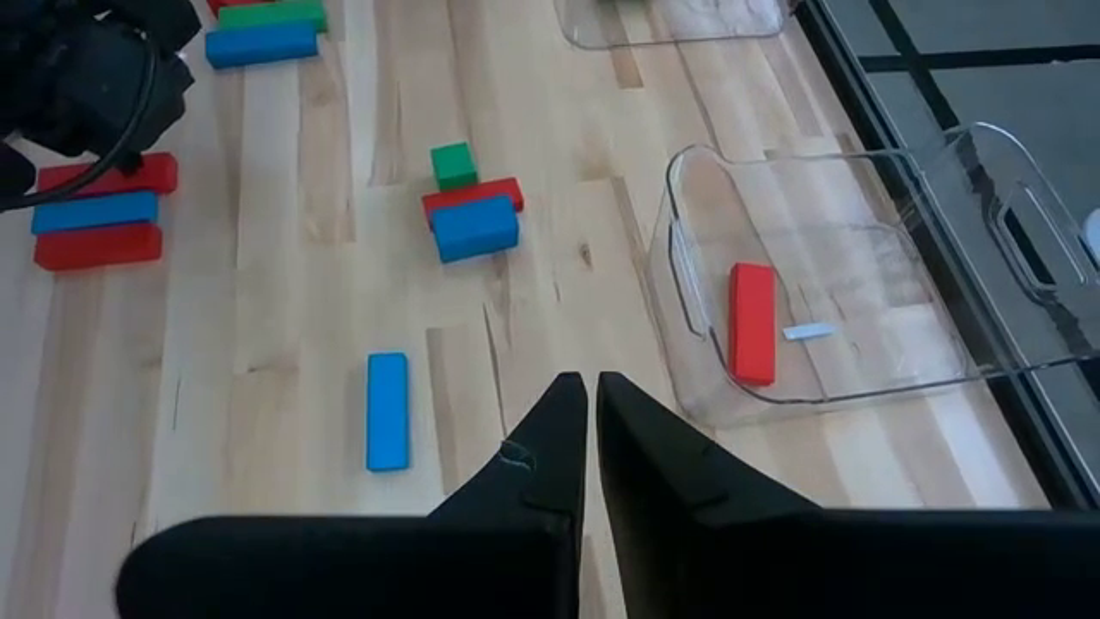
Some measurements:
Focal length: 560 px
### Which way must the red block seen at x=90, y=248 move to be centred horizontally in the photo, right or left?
right

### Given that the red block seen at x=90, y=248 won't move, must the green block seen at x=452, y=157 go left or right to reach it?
left

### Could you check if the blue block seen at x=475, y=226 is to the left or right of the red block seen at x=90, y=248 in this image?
right

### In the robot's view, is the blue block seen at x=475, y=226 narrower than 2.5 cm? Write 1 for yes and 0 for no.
0

